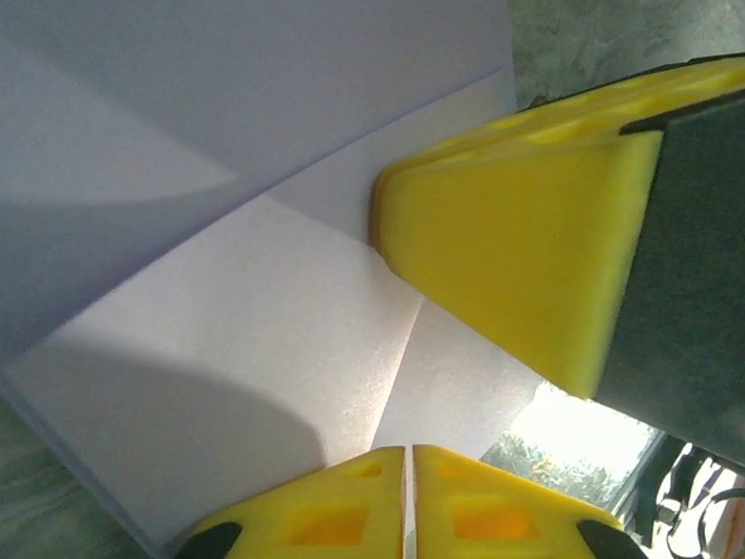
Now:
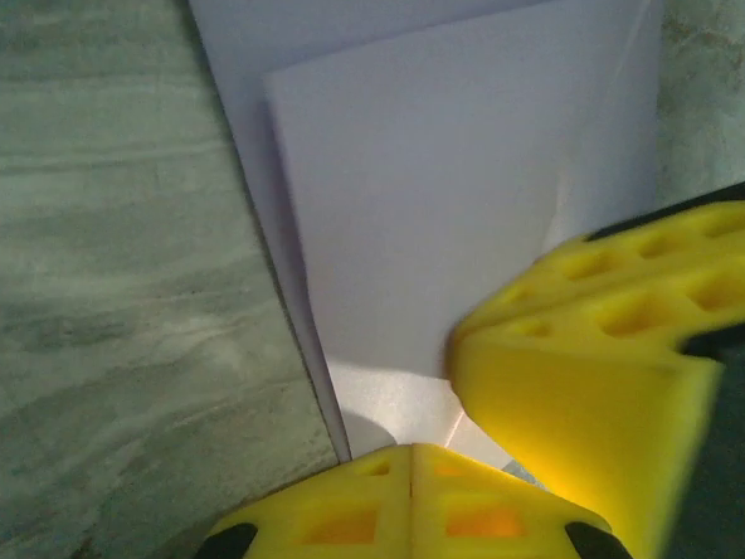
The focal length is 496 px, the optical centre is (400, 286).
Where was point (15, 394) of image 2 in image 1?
out of view
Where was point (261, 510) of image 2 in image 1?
on the gripper
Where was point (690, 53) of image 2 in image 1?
hidden
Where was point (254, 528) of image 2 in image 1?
on the gripper
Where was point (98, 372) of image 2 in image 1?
out of view
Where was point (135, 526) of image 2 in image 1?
out of view
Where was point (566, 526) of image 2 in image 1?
on the gripper
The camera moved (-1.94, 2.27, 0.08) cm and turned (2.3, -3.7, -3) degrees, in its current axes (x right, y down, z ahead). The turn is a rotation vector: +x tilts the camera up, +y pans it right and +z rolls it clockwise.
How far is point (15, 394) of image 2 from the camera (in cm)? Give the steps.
Match in image 1: out of view, so can't triangulate
Depth ~ 5.1 cm
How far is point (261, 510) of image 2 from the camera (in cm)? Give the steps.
Match in image 1: it moves with the camera, so can't triangulate
Depth ~ 6.7 cm
